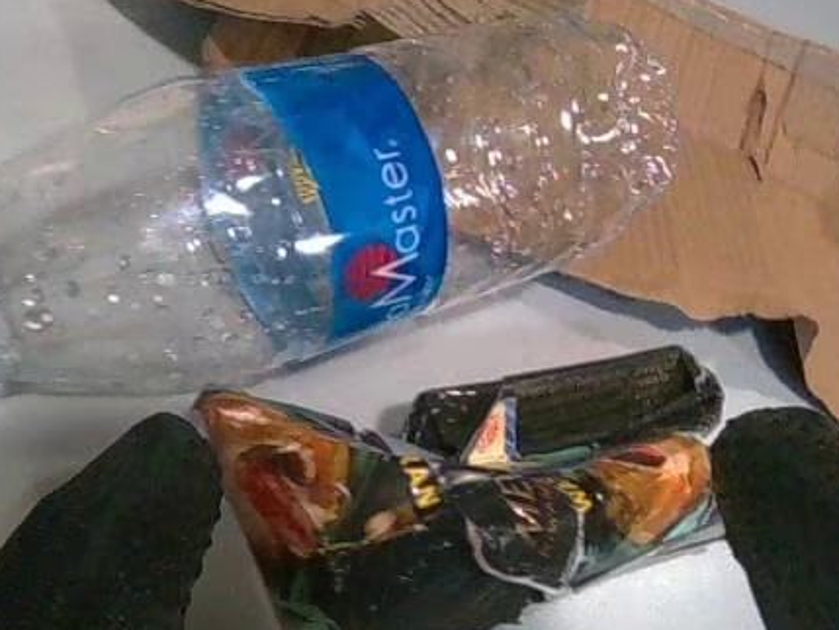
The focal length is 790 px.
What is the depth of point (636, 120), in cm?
16.4
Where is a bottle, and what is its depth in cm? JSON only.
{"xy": [212, 233], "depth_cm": 12.4}
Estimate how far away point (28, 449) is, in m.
0.129
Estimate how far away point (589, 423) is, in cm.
16.8
